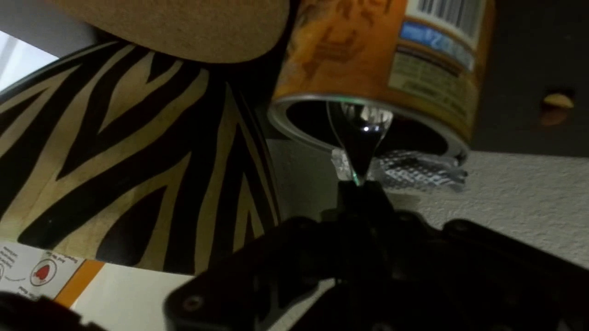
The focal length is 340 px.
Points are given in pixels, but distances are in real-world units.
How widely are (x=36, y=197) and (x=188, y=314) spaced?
0.510ft

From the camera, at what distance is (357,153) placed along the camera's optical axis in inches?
5.80

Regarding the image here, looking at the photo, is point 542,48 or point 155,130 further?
point 155,130

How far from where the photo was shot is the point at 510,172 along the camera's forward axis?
0.280 metres

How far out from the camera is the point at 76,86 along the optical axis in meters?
0.228

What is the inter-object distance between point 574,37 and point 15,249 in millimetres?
307

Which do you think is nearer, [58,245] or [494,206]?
[58,245]

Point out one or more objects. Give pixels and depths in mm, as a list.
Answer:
- can (379, 64): 97 mm

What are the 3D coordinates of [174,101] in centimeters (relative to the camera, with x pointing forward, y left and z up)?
(24.5, 8.8, 4.8)

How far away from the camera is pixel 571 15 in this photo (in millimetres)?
128

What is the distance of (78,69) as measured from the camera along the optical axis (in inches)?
9.50

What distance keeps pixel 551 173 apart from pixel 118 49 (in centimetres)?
35.1

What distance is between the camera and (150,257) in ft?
0.632

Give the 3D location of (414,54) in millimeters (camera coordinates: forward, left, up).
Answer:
(97, -34, 32)

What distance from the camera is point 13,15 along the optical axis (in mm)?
281

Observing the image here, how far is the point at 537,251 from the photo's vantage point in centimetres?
10.7

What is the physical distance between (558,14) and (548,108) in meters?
0.080

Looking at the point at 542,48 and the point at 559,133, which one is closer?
the point at 542,48
